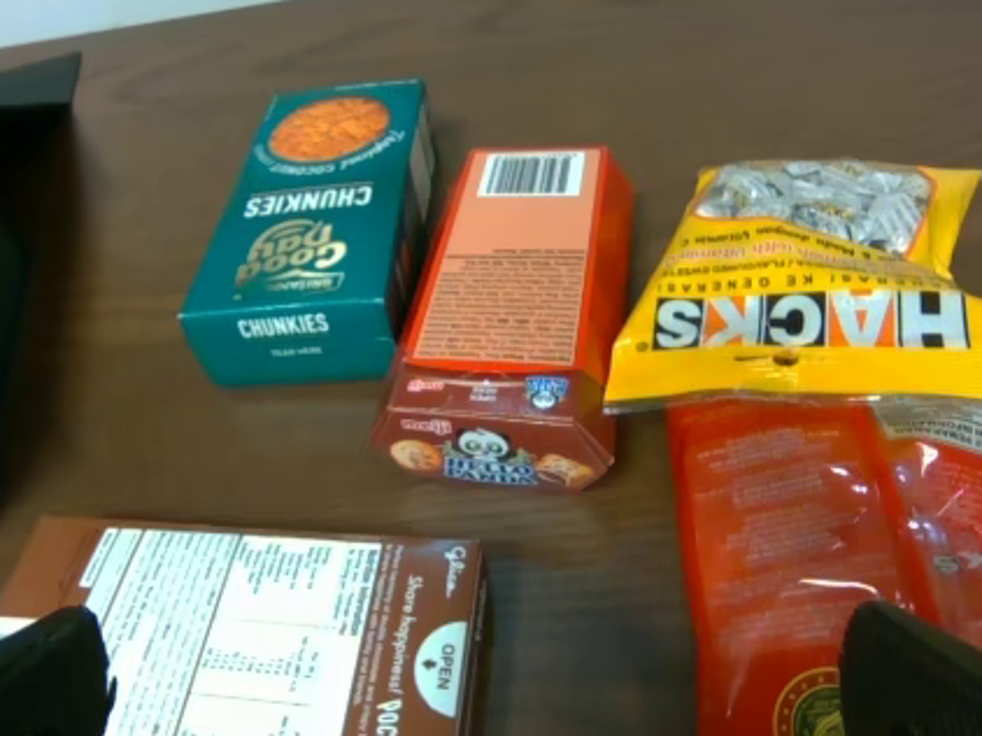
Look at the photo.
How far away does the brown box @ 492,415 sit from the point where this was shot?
It's roughly 23.3 cm from the lens.
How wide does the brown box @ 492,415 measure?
Probably around 7.0 cm.
